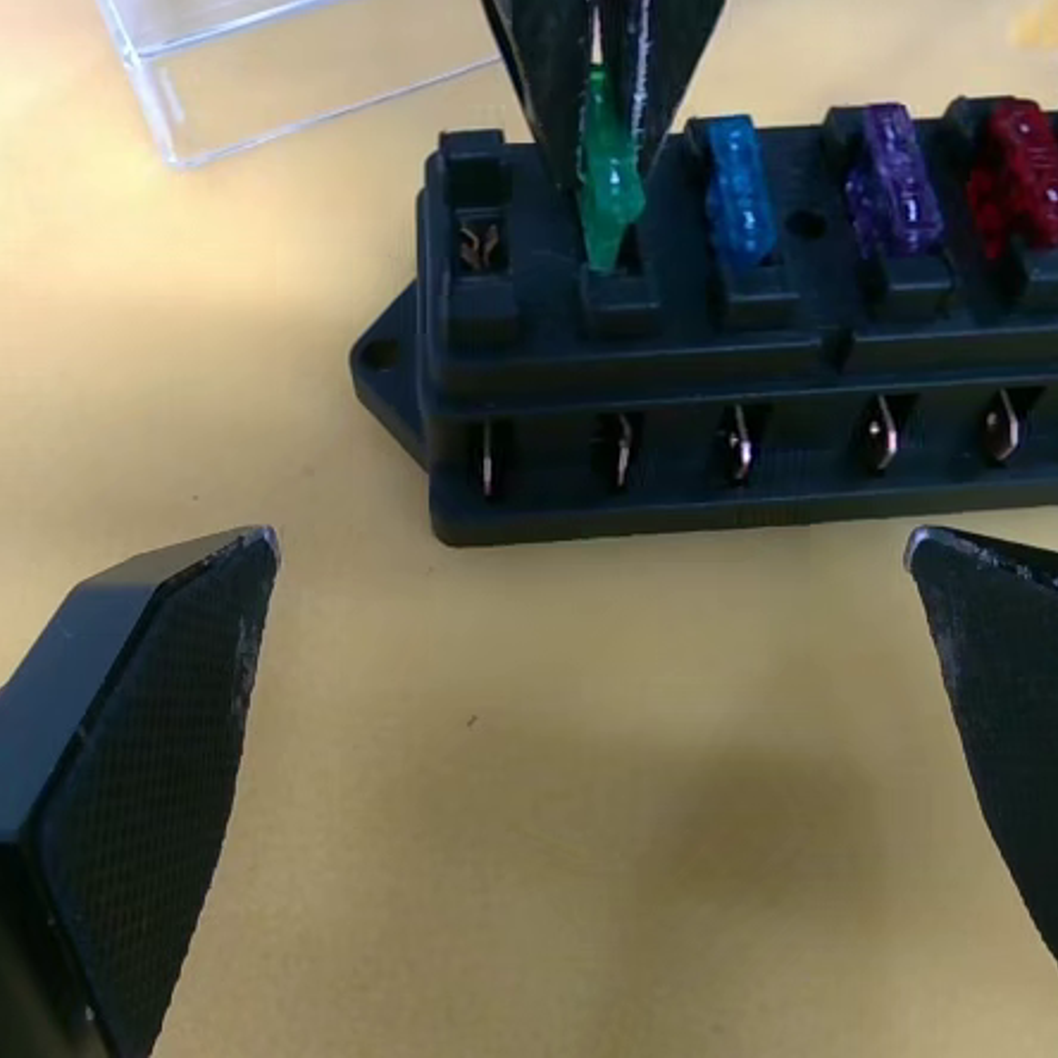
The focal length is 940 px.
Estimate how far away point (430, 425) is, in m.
0.116
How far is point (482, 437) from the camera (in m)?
0.117
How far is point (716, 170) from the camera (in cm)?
11.5
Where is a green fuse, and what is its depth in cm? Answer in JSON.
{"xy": [613, 198], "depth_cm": 9.9}
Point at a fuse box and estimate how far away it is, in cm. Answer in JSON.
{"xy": [873, 313], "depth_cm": 11.2}
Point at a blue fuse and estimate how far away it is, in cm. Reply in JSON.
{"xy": [739, 213], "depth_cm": 11.1}
